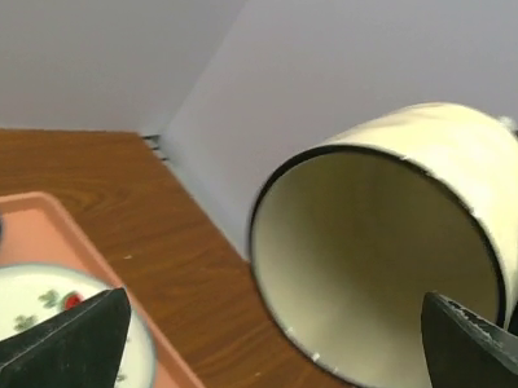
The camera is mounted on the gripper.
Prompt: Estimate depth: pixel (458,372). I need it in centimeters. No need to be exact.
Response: roughly 11 centimeters

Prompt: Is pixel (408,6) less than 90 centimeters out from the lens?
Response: yes

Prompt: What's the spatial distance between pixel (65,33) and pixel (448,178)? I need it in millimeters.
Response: roughly 668 millimeters

